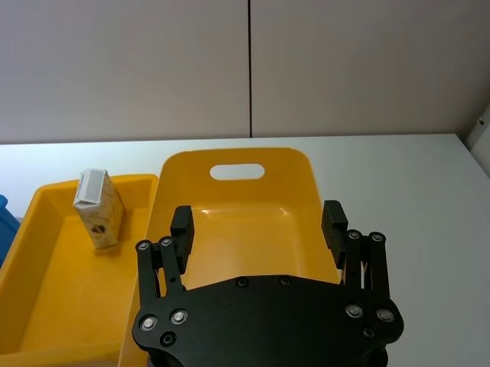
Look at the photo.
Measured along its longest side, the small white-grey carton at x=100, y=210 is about 4.6 in.
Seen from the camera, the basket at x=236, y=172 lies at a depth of 22.7 in.
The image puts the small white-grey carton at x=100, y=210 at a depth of 16.1 in.
